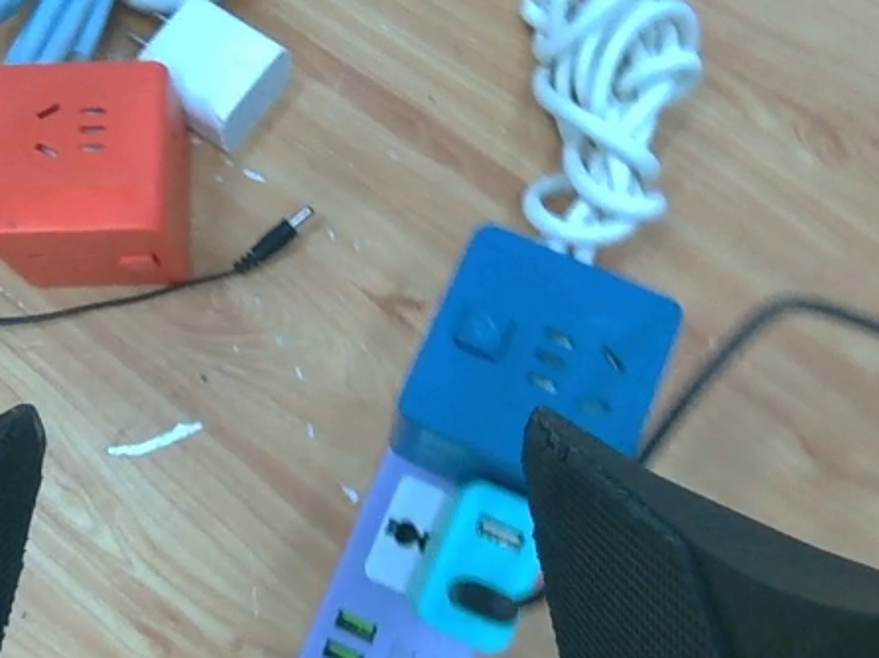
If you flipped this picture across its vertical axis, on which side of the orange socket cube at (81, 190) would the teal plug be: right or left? left
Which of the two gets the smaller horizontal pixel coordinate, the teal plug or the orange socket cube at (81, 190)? the orange socket cube
